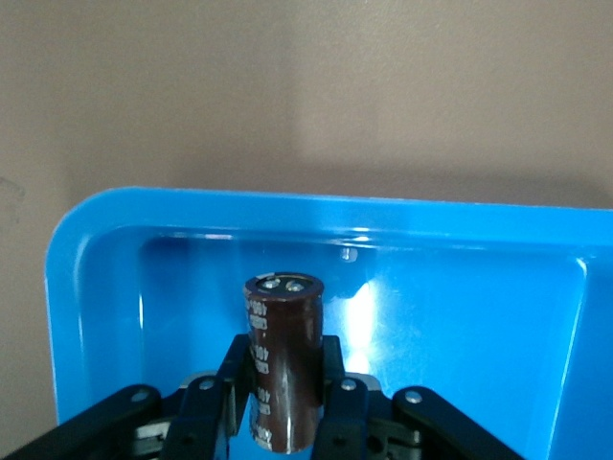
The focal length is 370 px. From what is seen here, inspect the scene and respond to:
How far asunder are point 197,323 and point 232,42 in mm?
126

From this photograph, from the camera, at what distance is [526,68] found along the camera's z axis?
0.531 feet

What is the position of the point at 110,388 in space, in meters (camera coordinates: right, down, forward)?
(-0.089, 0.069, 0.164)

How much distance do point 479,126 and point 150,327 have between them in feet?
0.58

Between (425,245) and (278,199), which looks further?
(425,245)

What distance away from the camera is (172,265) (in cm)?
16.9

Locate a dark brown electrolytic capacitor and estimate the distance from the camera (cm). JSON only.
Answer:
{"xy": [282, 317], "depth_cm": 12.3}

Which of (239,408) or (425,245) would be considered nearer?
(239,408)

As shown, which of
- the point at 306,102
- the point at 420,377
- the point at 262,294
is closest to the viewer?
the point at 262,294

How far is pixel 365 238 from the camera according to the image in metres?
0.14

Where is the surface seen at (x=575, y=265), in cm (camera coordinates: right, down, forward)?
(12.8, 1.5, 17.8)

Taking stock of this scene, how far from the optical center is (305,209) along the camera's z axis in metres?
0.14

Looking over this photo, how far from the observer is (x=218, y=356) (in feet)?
0.59

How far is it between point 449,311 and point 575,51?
0.13m

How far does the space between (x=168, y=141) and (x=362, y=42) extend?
0.09 metres

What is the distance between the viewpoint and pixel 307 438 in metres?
0.14

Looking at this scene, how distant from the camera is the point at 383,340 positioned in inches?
7.14

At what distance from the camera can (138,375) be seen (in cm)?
17.8
